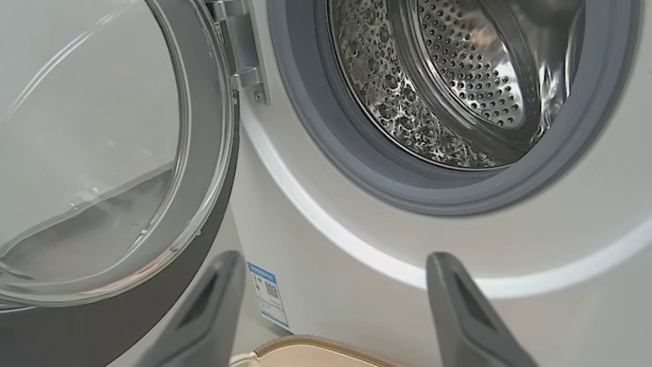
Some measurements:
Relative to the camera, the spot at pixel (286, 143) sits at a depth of 55.3 cm.
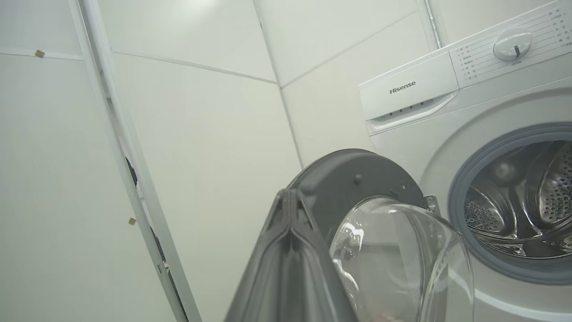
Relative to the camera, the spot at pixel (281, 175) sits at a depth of 119.8 cm.
